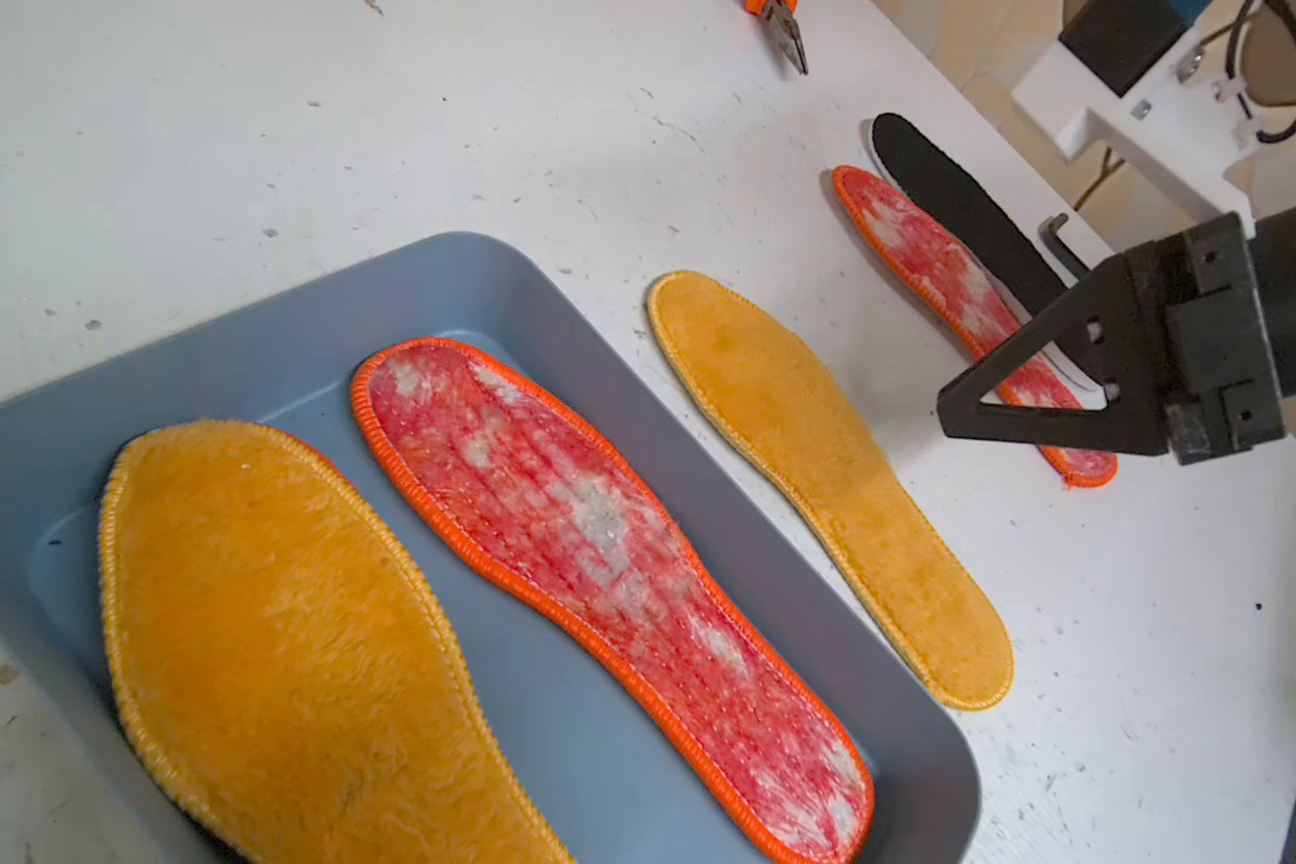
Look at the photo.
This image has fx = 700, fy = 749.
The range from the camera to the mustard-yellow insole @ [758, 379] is 33.6 centimeters.
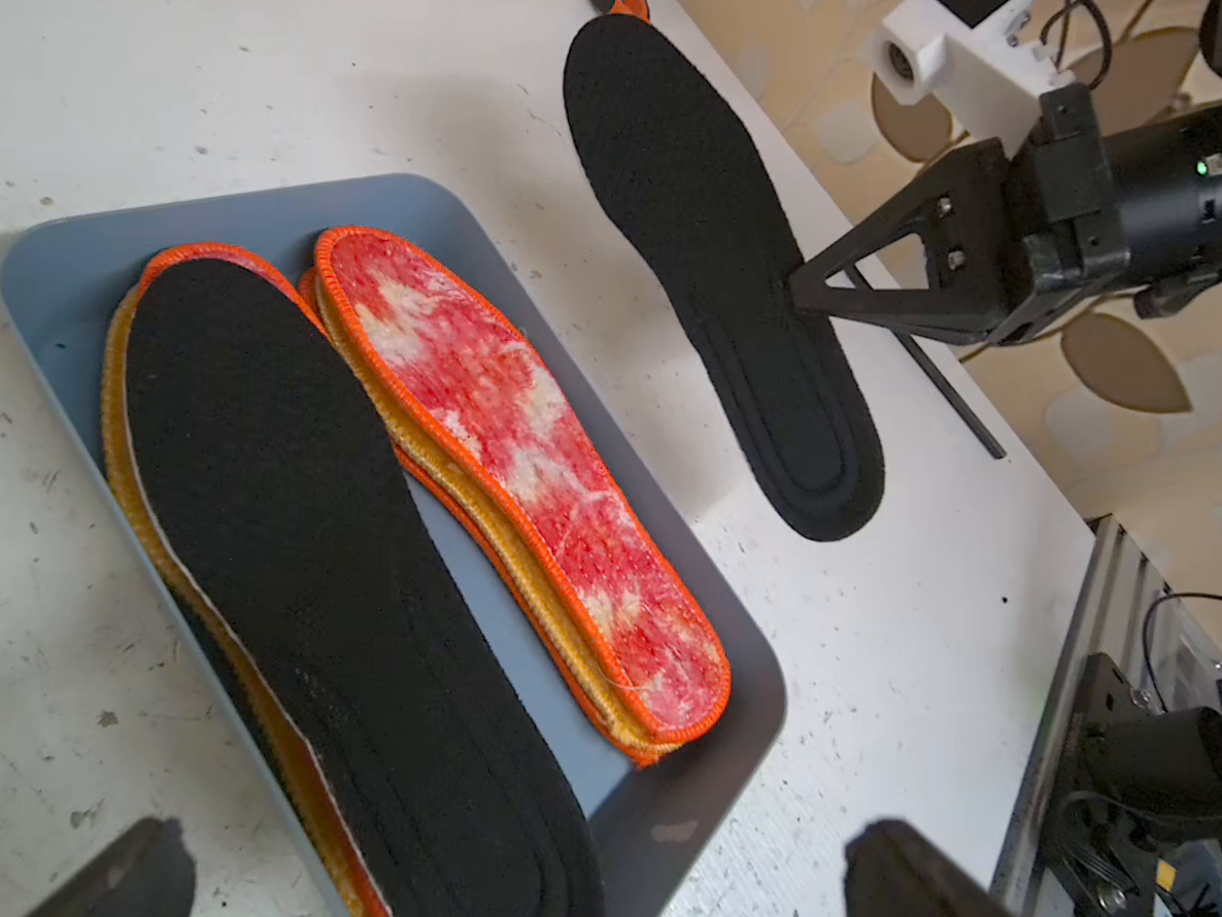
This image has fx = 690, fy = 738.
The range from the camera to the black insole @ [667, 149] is 29.8 centimeters.
